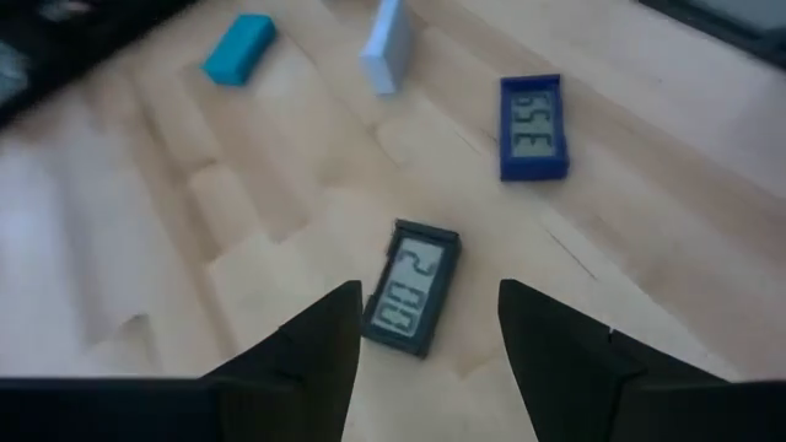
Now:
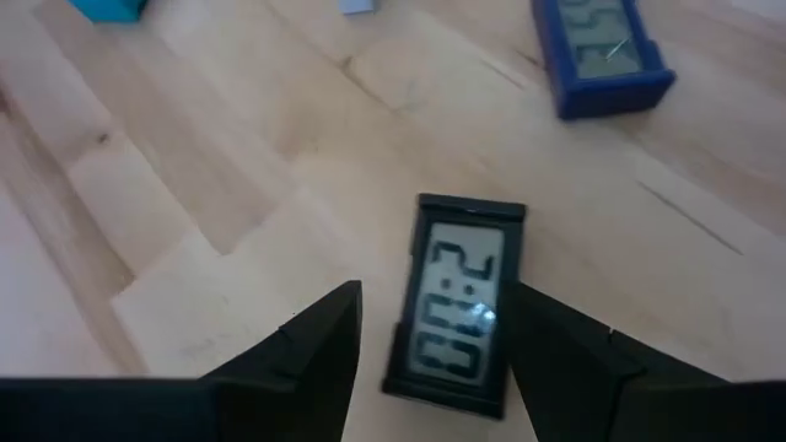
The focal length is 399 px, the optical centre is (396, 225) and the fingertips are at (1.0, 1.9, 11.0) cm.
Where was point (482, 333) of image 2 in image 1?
[419, 307]
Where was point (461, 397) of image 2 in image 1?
[398, 341]
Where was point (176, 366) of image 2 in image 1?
[240, 313]
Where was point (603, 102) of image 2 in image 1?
[527, 173]
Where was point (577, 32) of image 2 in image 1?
[519, 124]
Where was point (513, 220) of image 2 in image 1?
[451, 242]
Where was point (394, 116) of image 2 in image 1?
[396, 168]
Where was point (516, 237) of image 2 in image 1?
[450, 253]
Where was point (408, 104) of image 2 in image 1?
[406, 161]
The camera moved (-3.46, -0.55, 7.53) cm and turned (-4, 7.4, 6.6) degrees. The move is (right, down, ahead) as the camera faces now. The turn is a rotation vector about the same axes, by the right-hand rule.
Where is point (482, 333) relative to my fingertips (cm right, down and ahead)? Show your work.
In image 1: (419, 307)
Lens distortion: small
With the camera's turn undone = (419, 307) rotated by (4, -7.4, -6.6) degrees = (375, 278)
Disparity in x = 375 - 482 = -107 px
Pixels from centre = 375 - 396 = -21 px
Depth = (focal length * move right - pixels from centre * move ahead) / disparity = (399 * (-3.46) - (-21) * 7.53) / (-107) = (-1380.54 - (-158.13)) / (-107) = -1222.41 / (-107) = 11.4 cm
Right of the camera = (x - centre x) * depth / focal length = (482 - 396) * 11.4 / 399 = 2.5 cm
Down from the camera = (y - centre y) * depth / focal length = (333 - 225) * 11.4 / 399 = 3.1 cm
From the fingertips = (right, down, depth) - fingertips = (2.5, 3.1, 11.4) - (1.0, 1.9, 11.0) = (1.5, 1.2, 0.4) cm
Between the fingers? maybe
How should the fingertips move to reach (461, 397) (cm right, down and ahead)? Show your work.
In image 1: (398, 341)
Lens distortion: small
With the camera's turn undone = (398, 341) rotated by (4, -7.4, -6.6) degrees = (358, 314)
Disparity in x = 358 - 461 = -103 px
Pixels from centre = 358 - 396 = -38 px
Depth = (focal length * move right - pixels from centre * move ahead) / disparity = (399 * (-3.46) - (-38) * 7.53) / (-103) = (-1380.54 - (-286.14)) / (-103) = -1094.4 / (-103) = 10.6 cm
Right of the camera = (x - centre x) * depth / focal length = (461 - 396) * 10.6 / 399 = 1.7 cm
Down from the camera = (y - centre y) * depth / focal length = (397 - 225) * 10.6 / 399 = 4.6 cm
From the fingertips = (right, down, depth) - fingertips = (1.7, 4.6, 10.6) - (1.0, 1.9, 11.0) = (0.7, 2.7, -0.4) cm
Between the fingers? no
